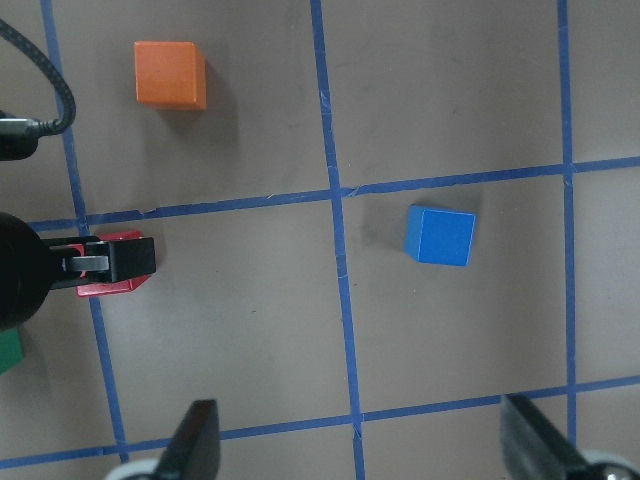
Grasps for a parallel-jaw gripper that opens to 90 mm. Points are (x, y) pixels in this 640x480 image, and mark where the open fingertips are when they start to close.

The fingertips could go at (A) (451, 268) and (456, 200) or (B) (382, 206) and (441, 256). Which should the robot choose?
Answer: A

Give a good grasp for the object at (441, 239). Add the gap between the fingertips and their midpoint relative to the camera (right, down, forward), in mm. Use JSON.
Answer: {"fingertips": [[395, 230], [475, 242]], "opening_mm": 81, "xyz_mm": [106, 0, 448]}

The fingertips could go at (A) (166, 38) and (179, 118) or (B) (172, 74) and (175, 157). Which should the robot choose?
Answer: A

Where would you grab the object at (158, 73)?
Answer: [[134, 78], [215, 80]]

